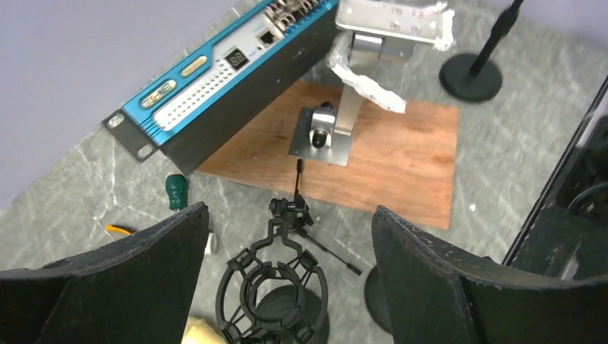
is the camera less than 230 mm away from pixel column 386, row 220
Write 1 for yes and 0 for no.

1

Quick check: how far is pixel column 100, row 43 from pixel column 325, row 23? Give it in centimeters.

Around 41.3 cm

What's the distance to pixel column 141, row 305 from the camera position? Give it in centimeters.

Around 8.7 cm

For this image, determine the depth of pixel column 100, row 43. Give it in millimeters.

Around 514 mm

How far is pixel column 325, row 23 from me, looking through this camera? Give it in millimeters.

Around 331 mm

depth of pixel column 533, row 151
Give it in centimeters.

Around 51.2 cm

